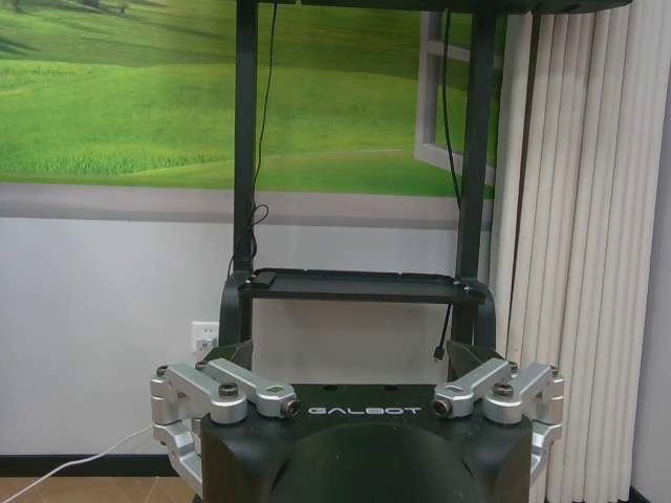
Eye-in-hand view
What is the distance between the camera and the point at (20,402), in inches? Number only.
41.7
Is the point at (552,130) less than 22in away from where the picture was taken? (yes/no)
no
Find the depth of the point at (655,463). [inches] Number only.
38.2
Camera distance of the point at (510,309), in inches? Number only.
38.3
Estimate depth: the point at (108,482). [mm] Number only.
1068
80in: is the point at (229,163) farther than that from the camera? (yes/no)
no
